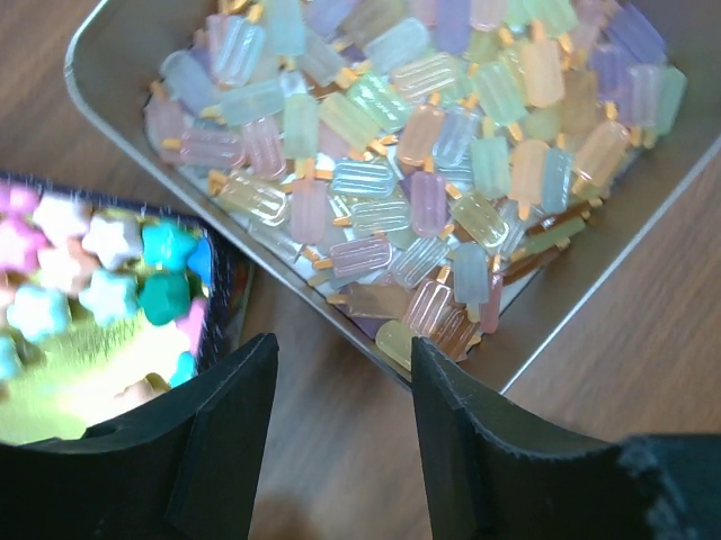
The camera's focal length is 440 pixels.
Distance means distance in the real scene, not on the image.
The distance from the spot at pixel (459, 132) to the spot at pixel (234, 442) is 15 cm.
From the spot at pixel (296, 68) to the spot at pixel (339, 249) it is 8 cm.
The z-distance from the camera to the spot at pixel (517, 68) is 19 cm.
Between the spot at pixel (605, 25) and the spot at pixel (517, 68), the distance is 4 cm.
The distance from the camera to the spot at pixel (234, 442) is 10 cm.
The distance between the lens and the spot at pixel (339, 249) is 19 cm.
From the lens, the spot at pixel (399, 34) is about 18 cm away.
